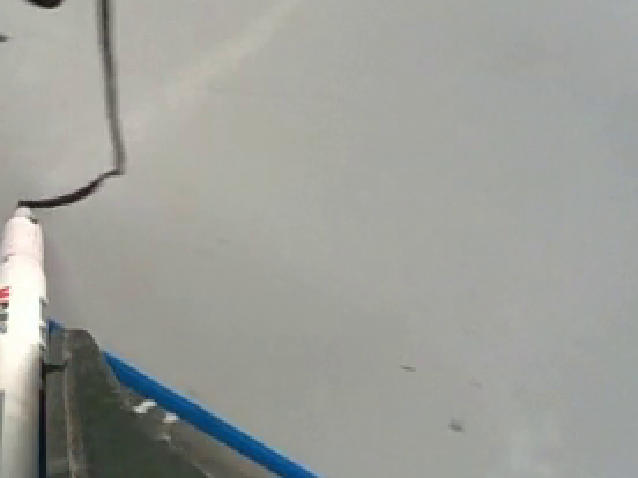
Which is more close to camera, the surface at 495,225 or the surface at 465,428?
The surface at 495,225
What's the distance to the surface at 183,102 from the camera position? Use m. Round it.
0.17 meters
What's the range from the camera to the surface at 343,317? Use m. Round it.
0.19 meters
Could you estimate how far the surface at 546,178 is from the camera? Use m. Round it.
0.16 meters
